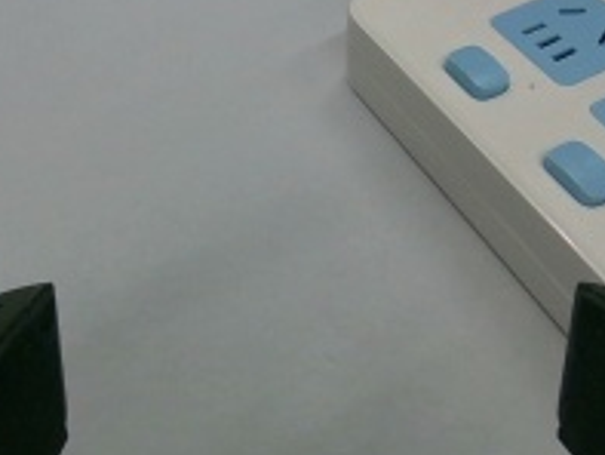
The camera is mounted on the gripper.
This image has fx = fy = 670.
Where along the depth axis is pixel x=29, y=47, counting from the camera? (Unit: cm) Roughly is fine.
25 cm

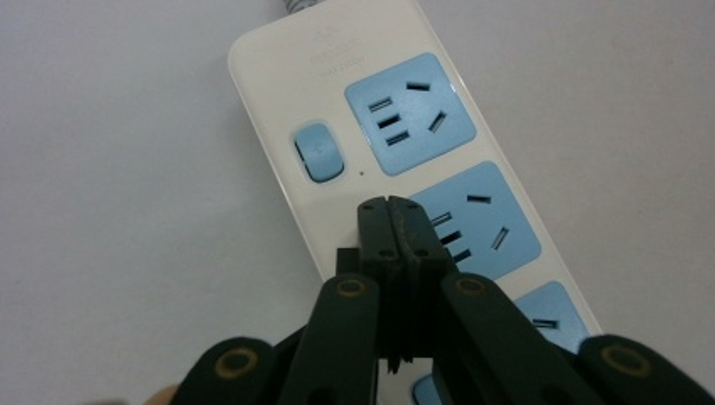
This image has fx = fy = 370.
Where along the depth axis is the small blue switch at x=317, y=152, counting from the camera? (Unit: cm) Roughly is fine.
12 cm

